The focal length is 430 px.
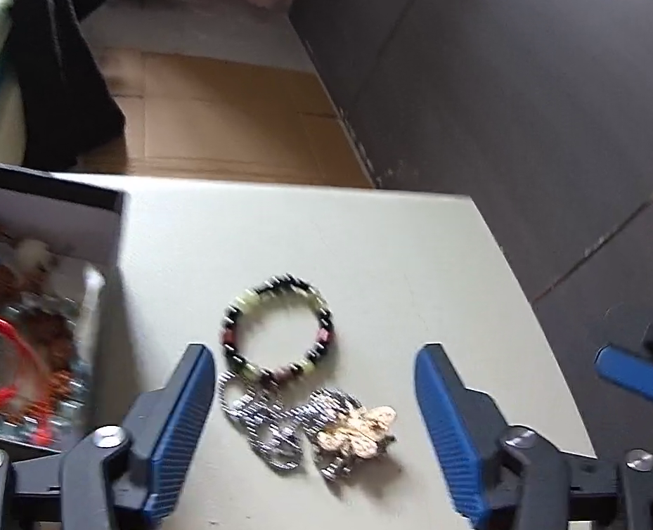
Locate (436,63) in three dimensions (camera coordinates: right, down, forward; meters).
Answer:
(0.246, -0.440, 0.861)

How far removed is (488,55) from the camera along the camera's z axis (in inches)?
28.94

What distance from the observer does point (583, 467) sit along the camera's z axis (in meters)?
0.070

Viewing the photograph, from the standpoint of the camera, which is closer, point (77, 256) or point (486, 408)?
point (486, 408)

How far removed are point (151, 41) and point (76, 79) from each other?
2.053 ft

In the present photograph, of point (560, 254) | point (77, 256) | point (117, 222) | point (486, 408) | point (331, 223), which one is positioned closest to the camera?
point (486, 408)

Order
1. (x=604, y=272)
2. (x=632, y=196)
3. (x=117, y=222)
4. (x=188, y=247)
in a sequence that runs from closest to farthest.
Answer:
(x=117, y=222), (x=188, y=247), (x=632, y=196), (x=604, y=272)

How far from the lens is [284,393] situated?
0.213 metres

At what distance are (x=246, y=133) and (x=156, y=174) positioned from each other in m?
0.275

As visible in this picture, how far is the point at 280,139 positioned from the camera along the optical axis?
104.3cm

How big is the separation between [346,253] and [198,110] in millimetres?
861

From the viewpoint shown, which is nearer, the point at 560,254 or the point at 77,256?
the point at 77,256

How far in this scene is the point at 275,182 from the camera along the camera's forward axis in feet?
3.114

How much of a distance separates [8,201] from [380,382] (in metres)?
0.216

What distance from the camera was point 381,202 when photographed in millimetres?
327

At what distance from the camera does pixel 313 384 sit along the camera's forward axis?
0.222 metres

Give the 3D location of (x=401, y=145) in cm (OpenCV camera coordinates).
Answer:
(17.7, -27.9, 98.5)

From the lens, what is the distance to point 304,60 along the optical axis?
133.8 centimetres

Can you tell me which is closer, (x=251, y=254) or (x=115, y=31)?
(x=251, y=254)

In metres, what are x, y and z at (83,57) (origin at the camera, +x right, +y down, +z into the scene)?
(-0.403, -0.340, 0.577)

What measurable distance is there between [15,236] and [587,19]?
0.794m

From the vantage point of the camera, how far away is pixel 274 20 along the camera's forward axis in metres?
1.442

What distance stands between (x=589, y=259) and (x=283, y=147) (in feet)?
2.420
